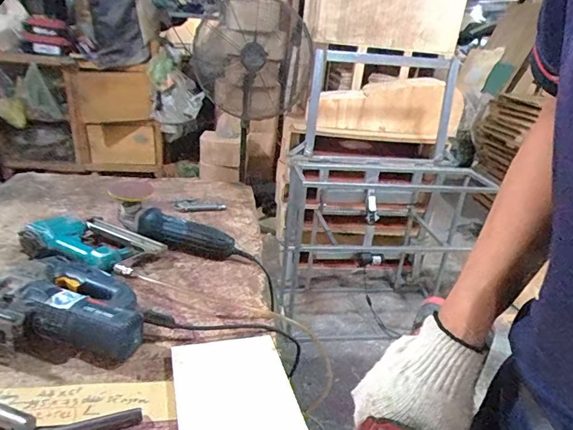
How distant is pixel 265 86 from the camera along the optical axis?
2296 millimetres

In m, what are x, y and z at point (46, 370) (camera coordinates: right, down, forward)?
(-0.317, 0.206, 0.554)

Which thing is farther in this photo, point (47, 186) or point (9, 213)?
point (47, 186)

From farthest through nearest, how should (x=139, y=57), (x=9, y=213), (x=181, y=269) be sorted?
(x=139, y=57) → (x=9, y=213) → (x=181, y=269)

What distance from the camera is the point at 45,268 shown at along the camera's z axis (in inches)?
25.77

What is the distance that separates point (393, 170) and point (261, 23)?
918mm

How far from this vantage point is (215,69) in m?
2.560

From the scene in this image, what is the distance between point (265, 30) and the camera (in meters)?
1.997

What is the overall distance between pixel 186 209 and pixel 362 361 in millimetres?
977

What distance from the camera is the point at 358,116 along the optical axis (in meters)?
1.906

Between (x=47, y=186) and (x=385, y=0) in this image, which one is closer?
(x=47, y=186)

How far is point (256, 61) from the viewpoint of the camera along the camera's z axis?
2075 millimetres

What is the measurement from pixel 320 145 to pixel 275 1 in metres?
0.758

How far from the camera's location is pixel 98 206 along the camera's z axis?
1023 millimetres

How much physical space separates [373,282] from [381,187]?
1.846ft

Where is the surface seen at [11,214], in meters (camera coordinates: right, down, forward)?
(-0.619, -0.002, 0.943)

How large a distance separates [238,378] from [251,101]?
1.819 m

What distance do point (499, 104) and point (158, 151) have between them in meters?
2.170

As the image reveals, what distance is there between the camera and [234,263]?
819mm

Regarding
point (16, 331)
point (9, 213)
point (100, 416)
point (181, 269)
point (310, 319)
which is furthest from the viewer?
point (310, 319)

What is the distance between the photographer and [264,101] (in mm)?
2314

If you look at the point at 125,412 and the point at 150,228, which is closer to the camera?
the point at 125,412

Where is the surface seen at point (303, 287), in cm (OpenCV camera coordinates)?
(7.7, 33.7, 195.9)
